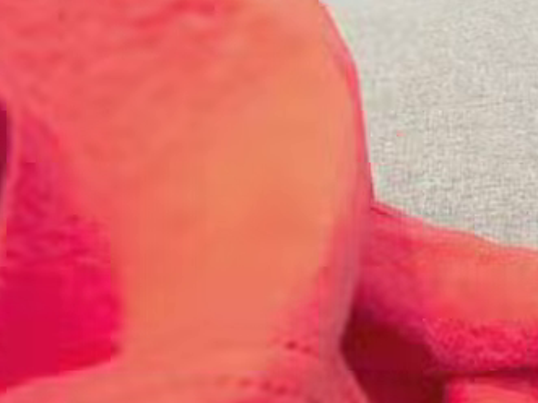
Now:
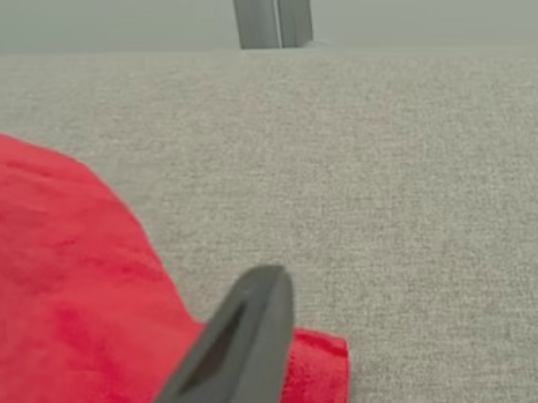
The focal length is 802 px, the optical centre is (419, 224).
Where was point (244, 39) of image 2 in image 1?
out of view
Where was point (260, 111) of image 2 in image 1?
[466, 40]
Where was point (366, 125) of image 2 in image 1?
out of view
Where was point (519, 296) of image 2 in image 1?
out of view
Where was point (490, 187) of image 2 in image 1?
out of view
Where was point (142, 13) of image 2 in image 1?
out of view
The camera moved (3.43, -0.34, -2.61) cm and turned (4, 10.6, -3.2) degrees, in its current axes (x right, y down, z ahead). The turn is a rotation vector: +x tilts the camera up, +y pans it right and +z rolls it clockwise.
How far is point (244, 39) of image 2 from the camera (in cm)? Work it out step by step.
Same point in image 1: out of view, so can't triangulate
Depth ~ 78.8 cm
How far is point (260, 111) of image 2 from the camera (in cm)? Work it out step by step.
Same point in image 1: (466, 40)
Lens distortion: small
Corrected for the turn = (466, 40) rotated by (-4, -10.6, 3.2) degrees = (326, 96)
Parallax in x = 326 - 260 = 66 px
Pixels from centre = 326 - 419 = -93 px
Depth = (focal length * move right - pixels from centre * move ahead) / parallax = (802 * 3.43 - (-93) * (-2.61)) / 66 = (2750.86 - 242.73) / 66 = 2508.13 / 66 = 38.0 cm
